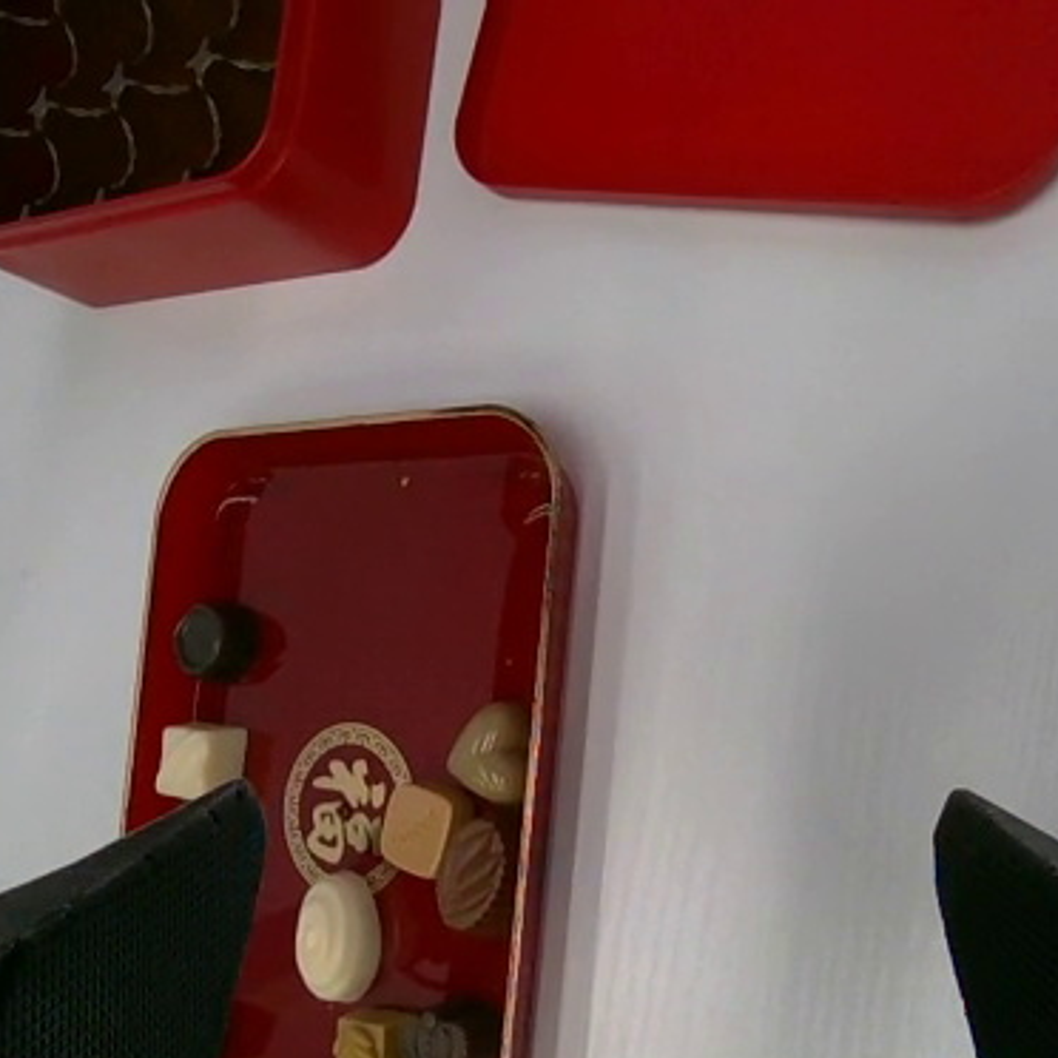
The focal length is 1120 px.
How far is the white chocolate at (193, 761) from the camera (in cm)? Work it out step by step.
Actual size ≈ 2.7 cm
Endpoints: (163, 758), (242, 766)
Apparent size = √((242 − 163)² + (766 − 758)²) = 79 px
Distance = focal length × actual size ÷ apparent size = 1120 × 2.7 ÷ 79 = 38.3 cm
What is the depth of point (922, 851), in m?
0.26
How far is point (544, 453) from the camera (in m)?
0.30
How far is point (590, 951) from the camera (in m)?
0.30
